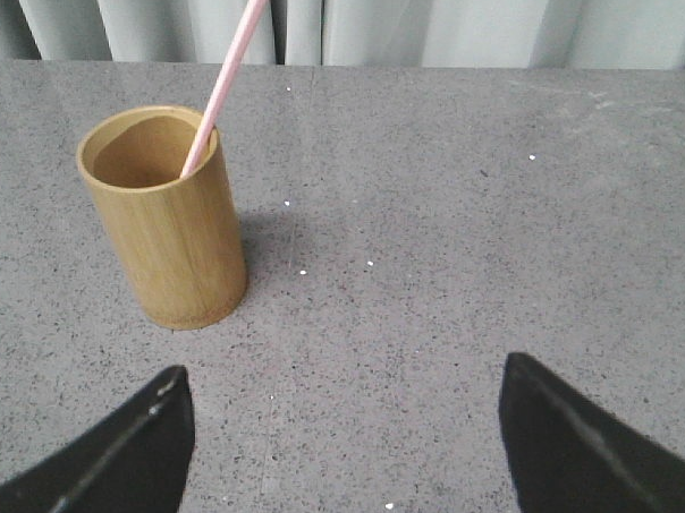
(1) Compute the norm of the vector from pixel column 200, row 454 to pixel column 381, row 74. Use millimetres. Digits only.
Solution: 453
(2) Say the depth of pixel column 430, row 238. Use millimetres. Digits only.
Solution: 452
(3) Tell me the distance between the camera and pixel column 200, row 454. Use millimetres. Digits only.
Solution: 330
(4) depth of pixel column 25, row 334
Use millimetres. Digits only.
Solution: 386
(5) Distance of pixel column 377, row 94 relative to pixel column 25, row 334? Use millimetres. Digits only.
Solution: 400
